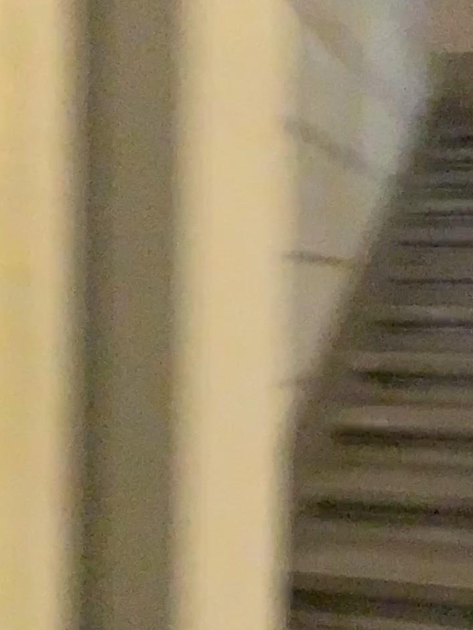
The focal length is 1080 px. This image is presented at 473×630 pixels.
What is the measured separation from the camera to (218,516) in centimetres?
132

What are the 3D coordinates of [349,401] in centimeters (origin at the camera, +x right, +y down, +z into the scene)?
(33, 25, 309)

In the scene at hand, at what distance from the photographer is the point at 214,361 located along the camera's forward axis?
1274mm

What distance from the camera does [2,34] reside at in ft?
2.56

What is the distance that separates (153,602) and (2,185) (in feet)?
1.04

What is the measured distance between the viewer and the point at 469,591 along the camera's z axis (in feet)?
7.71

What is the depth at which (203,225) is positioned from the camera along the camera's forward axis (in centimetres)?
117

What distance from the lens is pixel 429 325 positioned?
348 centimetres

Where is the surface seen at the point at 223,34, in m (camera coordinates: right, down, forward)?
(-0.01, -0.32, 1.22)

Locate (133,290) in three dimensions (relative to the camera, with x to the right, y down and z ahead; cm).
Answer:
(-7, -2, 76)

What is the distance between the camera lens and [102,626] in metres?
0.79

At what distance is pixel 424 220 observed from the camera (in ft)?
14.2

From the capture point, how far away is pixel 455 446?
285 cm
